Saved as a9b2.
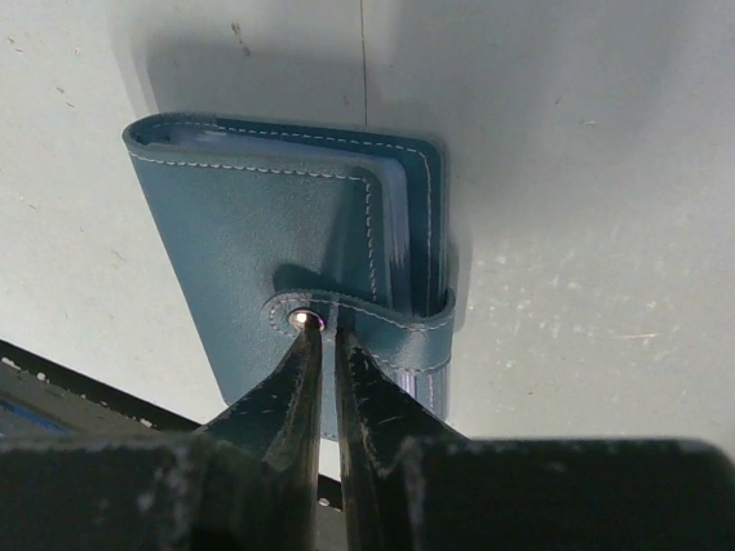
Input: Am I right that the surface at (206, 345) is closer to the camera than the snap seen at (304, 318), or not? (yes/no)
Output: no
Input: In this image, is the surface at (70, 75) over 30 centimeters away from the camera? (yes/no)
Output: no
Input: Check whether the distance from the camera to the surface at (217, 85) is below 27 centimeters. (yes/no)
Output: yes
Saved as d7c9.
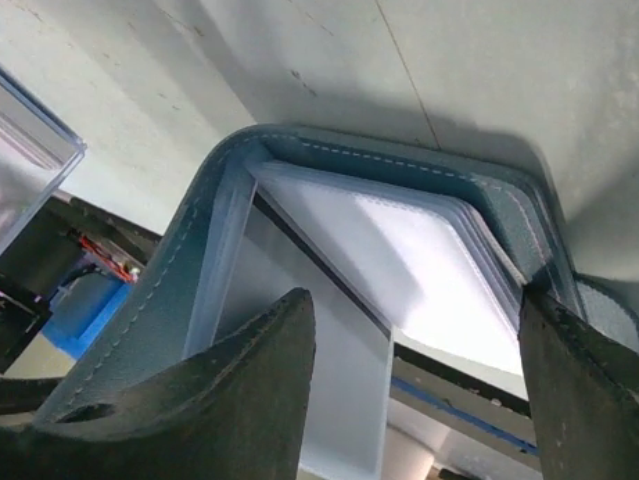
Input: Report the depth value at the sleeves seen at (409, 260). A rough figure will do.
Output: It's roughly 15 centimeters from the lens.
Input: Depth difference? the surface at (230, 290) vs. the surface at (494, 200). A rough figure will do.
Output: The surface at (230, 290) is farther by 4 centimeters.
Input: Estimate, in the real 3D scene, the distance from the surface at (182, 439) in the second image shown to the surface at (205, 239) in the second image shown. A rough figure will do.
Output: Around 8 centimeters, point to point.
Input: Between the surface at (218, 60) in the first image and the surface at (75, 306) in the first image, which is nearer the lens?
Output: It looks like the surface at (218, 60) in the first image is nearer.
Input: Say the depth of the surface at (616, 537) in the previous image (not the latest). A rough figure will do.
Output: That's 3 centimeters.
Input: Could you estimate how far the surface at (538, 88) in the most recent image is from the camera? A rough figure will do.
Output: 8 centimeters, roughly.
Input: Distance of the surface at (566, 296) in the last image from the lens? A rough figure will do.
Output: 13 centimeters.
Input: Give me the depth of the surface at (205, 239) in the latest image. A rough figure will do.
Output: 14 centimeters from the camera.
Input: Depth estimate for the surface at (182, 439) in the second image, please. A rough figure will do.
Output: I'd say 7 centimeters.
